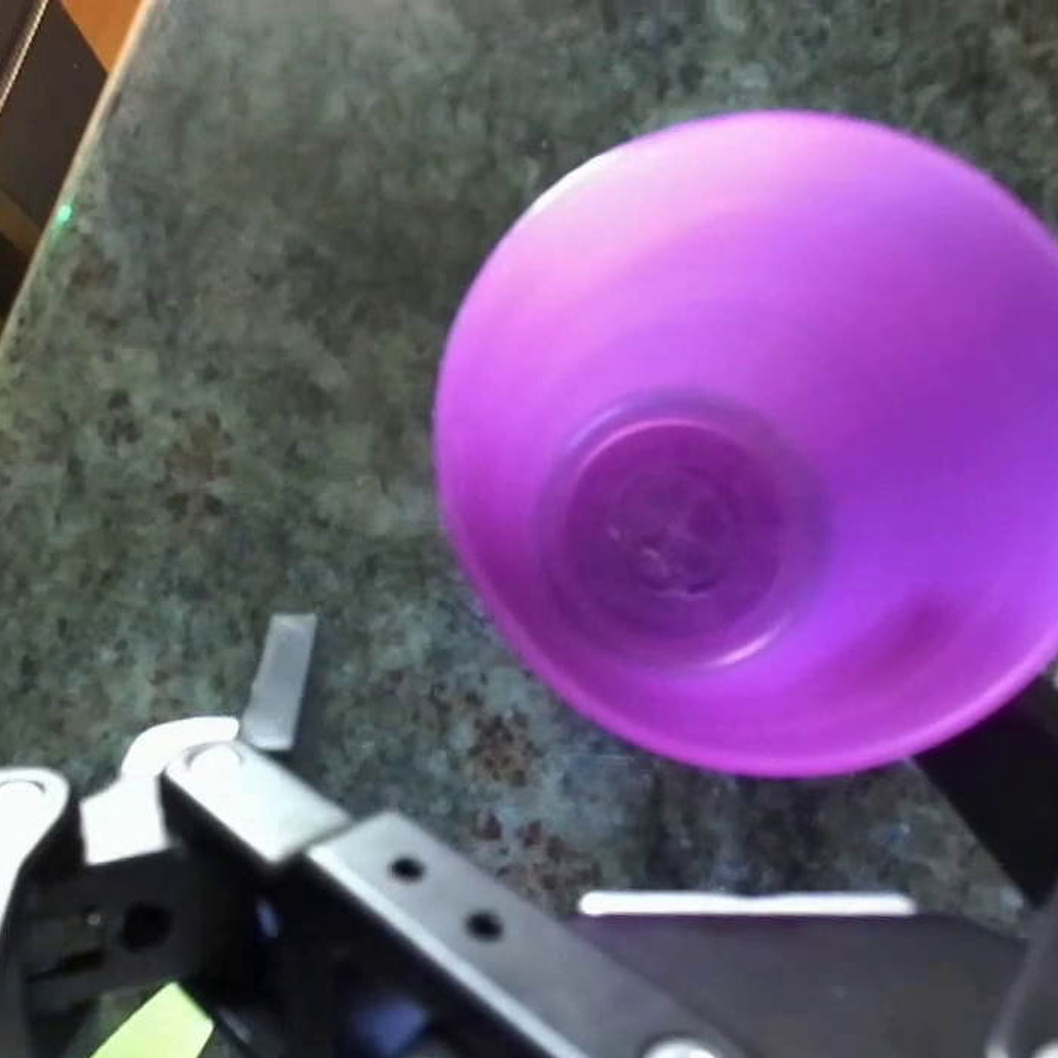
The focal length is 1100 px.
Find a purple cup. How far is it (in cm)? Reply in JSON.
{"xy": [909, 498], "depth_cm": 15.9}
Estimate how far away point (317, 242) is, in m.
0.223
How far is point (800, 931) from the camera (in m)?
0.094
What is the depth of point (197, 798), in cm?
10.9
